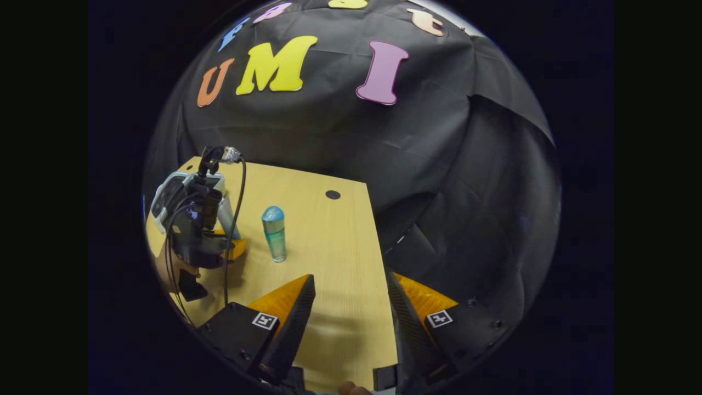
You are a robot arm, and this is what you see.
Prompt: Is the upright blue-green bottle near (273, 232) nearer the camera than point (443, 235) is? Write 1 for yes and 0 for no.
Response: 1

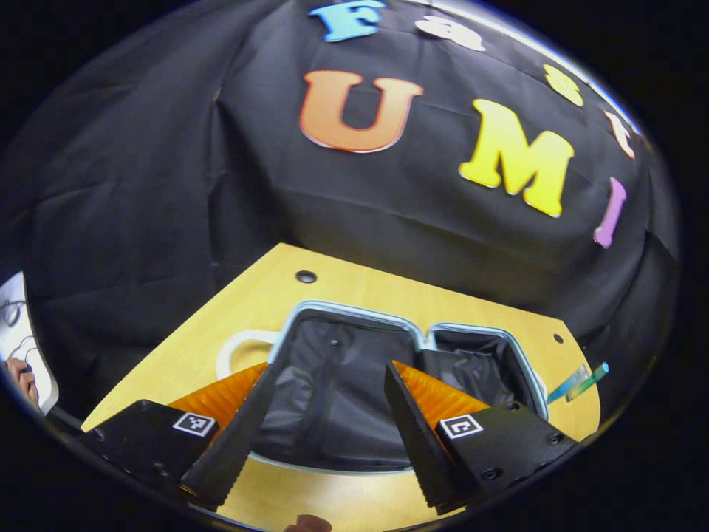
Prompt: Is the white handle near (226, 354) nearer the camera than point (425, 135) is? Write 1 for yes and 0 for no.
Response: 1

